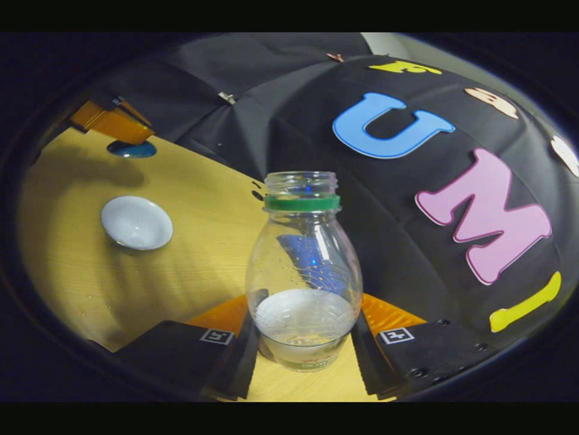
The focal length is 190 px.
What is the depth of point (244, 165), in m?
0.554
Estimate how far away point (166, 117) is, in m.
0.499
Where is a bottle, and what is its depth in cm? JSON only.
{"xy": [304, 275], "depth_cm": 9.1}
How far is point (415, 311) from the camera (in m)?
0.450
